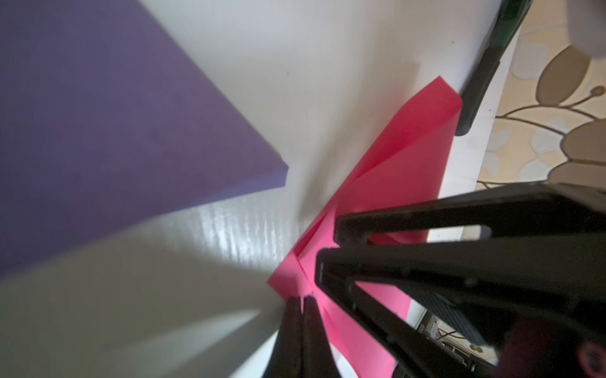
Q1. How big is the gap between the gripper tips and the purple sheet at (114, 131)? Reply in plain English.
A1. I'd put it at 8.9 cm.

